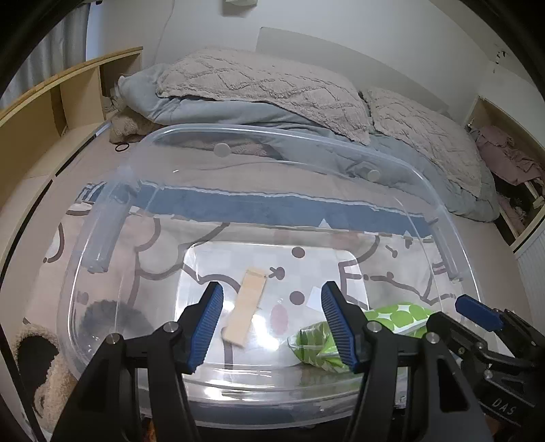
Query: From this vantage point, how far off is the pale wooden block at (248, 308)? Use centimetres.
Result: 28.2 centimetres.
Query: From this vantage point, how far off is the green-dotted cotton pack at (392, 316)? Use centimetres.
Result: 15.5 centimetres.
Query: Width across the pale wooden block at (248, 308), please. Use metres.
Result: 0.033 metres.
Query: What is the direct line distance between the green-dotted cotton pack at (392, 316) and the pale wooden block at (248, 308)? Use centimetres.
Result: 19.3 centimetres.
